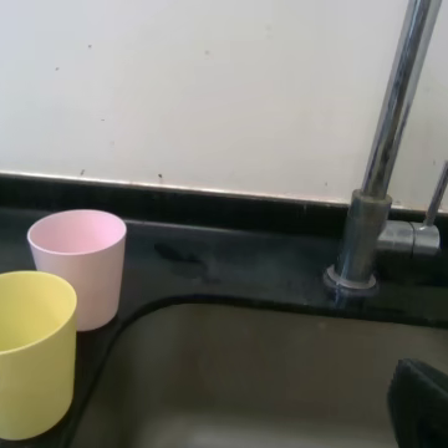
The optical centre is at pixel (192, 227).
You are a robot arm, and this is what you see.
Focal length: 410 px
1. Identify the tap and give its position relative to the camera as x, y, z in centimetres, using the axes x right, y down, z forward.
(17.3, 0.6, 38.6)
